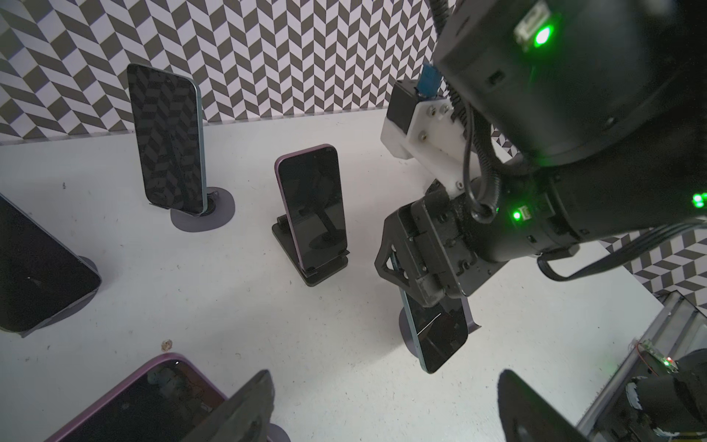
Advance the TCP 50 centimetres along its approach direction: would it remain short of the black phone stand at pixel (313, 277)?
Answer: no
Guess how far the purple-edged phone at pixel (153, 409) is from the lens. [centimetres] No need to be exact.
Answer: 13
Which direction, left or right, aligns the end effector with the purple-edged phone at pixel (153, 409)?
Answer: left
If the gripper were to line up with the black phone stand at pixel (313, 277), would it shift left or right?
Answer: left
